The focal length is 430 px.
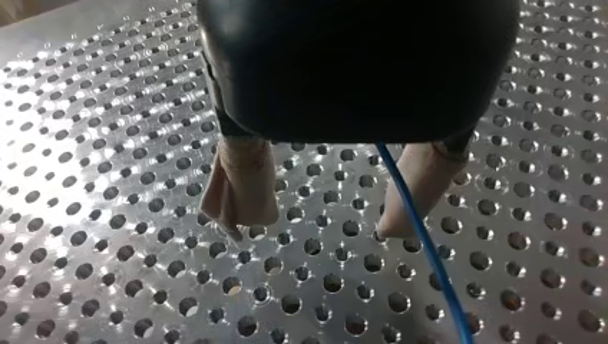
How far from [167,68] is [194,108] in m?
0.045

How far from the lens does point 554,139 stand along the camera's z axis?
21.9 centimetres

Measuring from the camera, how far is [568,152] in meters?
0.213

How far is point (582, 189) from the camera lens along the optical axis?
0.200 meters

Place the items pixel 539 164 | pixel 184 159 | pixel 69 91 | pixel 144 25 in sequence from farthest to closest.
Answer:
pixel 144 25, pixel 69 91, pixel 184 159, pixel 539 164

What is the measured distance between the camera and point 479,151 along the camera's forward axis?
0.720 ft

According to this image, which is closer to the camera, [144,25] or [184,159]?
[184,159]

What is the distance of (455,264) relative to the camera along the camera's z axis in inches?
7.33

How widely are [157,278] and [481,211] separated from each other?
0.151 metres

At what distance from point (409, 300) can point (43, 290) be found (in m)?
0.165

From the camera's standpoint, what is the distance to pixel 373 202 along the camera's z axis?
20.8 centimetres

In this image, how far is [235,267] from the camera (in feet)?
0.645

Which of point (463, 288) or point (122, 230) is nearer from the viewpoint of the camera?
point (463, 288)

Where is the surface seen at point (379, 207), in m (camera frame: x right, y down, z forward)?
(0.033, 0.010, 0.207)

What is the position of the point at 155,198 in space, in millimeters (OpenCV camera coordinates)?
(-79, 7, 225)

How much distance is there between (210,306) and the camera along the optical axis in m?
0.187

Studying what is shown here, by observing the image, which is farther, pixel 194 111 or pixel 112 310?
pixel 194 111

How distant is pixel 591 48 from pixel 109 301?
293 mm

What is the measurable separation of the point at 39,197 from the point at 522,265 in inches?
9.48

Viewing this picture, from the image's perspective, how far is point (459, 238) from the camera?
19.3 cm

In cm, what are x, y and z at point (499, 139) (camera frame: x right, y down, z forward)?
(9.7, -2.3, 22.3)

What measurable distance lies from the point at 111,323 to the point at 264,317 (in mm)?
67

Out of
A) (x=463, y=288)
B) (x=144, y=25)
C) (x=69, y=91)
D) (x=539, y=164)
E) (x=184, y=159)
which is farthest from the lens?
(x=144, y=25)
